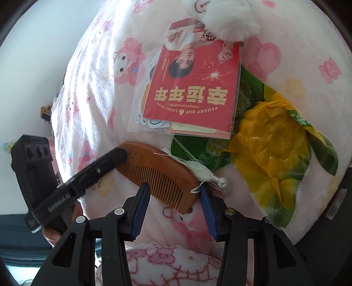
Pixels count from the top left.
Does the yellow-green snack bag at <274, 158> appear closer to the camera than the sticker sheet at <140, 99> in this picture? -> yes
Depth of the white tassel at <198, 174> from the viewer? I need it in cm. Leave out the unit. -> 11.2
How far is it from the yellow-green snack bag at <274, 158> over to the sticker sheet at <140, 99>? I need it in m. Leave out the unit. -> 0.141
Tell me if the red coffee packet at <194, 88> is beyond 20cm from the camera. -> no
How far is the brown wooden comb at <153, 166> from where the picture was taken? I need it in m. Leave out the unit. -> 0.132
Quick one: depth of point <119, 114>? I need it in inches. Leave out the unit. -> 6.5
